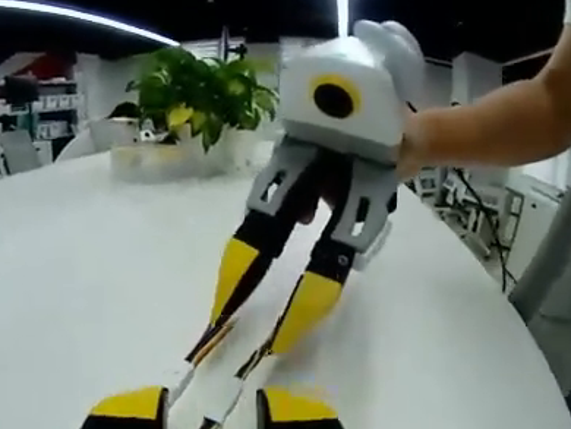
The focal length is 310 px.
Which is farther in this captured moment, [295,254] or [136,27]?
[136,27]

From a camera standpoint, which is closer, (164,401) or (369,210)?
(164,401)

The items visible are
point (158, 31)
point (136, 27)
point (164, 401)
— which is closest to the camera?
point (164, 401)

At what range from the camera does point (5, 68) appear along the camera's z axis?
325.8 centimetres

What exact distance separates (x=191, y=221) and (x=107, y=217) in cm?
12.8

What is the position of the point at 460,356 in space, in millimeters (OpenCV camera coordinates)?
(150, 107, 205)

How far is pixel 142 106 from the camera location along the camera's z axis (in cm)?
65.8

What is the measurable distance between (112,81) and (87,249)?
21.646 feet

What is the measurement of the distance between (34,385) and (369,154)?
0.253 metres

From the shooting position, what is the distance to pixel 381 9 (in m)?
3.632

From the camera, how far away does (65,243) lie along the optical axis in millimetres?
300

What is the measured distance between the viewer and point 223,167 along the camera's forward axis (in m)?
0.714

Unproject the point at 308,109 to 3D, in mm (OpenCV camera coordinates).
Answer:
(15, -62, 176)

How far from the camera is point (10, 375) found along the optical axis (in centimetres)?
11.5

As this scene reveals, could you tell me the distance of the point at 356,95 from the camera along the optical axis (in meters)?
0.156

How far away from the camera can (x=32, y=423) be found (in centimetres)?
9.3

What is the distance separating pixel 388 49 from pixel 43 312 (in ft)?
1.007

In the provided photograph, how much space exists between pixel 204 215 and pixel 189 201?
0.080m

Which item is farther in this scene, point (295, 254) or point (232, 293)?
point (295, 254)

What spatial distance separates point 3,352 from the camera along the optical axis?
0.129 meters

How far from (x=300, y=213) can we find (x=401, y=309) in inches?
5.72

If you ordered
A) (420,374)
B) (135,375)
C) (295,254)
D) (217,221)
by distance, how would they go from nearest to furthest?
(135,375) → (420,374) → (295,254) → (217,221)

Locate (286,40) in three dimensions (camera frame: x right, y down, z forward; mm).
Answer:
(180, -3321, 5265)
